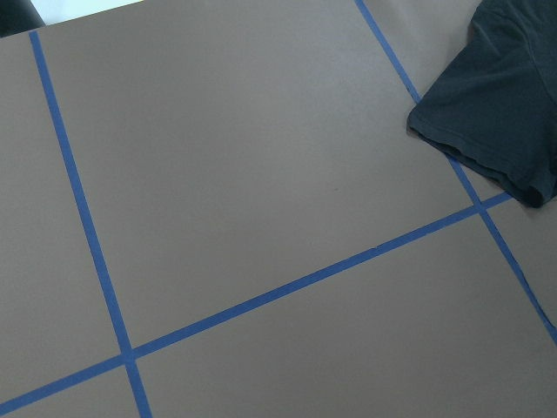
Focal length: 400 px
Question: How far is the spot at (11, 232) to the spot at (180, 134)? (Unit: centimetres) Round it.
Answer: 20

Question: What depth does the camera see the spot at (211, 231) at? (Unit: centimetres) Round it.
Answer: 43

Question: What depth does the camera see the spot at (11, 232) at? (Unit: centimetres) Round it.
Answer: 41

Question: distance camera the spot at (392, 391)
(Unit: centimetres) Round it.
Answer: 39

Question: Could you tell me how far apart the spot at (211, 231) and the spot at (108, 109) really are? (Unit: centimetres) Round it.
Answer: 19

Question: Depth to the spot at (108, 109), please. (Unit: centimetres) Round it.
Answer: 46

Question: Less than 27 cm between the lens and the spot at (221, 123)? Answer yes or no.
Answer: No

